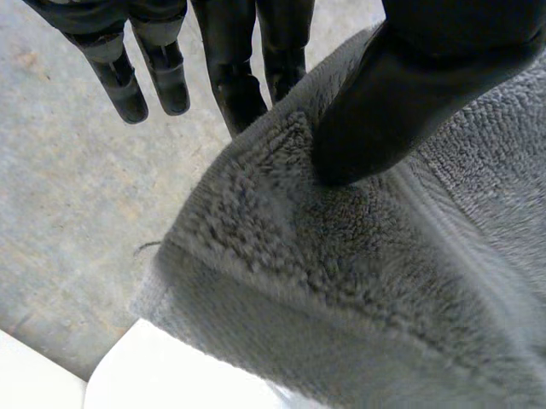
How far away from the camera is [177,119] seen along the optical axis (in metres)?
0.594

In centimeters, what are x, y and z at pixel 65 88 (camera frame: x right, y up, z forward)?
(-32.6, 18.7, 51.9)

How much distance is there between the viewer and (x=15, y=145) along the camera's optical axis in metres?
0.499

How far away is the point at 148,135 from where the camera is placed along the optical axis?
57.6cm

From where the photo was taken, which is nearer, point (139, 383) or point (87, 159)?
point (139, 383)

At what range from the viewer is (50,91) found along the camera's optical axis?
20.14 inches

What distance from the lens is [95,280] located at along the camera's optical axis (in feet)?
1.844

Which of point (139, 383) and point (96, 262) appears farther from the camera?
point (96, 262)

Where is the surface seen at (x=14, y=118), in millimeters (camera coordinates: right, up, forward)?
(-387, 134, 495)

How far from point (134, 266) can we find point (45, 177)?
19.9cm

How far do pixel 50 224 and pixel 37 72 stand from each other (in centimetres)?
23.4

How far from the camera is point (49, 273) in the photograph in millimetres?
533

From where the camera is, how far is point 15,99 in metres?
0.494

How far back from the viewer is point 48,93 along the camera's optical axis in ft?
1.673

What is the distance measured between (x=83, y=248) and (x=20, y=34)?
0.334 meters

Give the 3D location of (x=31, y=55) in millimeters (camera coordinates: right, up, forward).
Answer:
(-364, 228, 497)

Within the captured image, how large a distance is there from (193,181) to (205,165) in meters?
0.036

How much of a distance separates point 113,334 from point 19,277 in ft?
0.572

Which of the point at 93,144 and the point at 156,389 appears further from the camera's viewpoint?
the point at 93,144

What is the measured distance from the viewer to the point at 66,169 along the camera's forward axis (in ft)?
1.736

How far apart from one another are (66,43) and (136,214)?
28.8 cm
